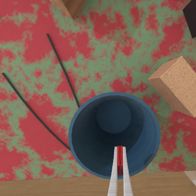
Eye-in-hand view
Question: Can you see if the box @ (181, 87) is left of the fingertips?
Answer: nope

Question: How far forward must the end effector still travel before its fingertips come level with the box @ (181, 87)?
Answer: 0.076 meters

